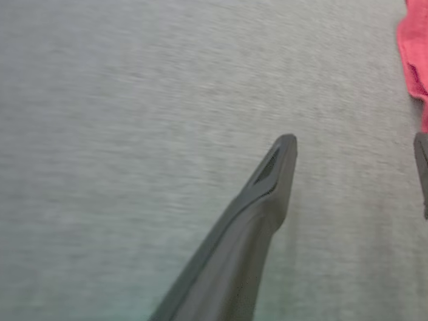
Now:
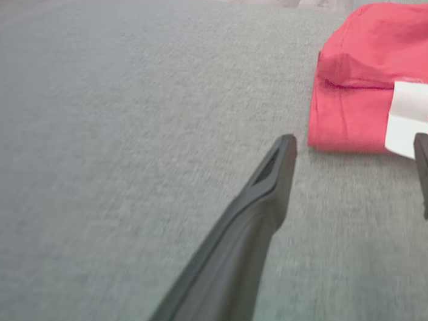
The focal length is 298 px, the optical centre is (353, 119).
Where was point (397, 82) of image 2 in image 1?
moved
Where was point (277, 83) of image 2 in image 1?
[199, 9]
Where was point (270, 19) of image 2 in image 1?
out of view
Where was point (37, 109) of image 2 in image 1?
out of view
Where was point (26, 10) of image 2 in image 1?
out of view
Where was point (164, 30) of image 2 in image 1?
out of view
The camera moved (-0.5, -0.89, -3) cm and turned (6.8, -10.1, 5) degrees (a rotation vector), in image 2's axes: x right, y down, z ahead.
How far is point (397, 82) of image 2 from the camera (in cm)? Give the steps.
In image 1: it moved, so can't triangulate
Depth ≈ 19.8 cm
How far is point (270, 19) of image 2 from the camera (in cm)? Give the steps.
In image 1: out of view, so can't triangulate
Depth ≈ 32.0 cm
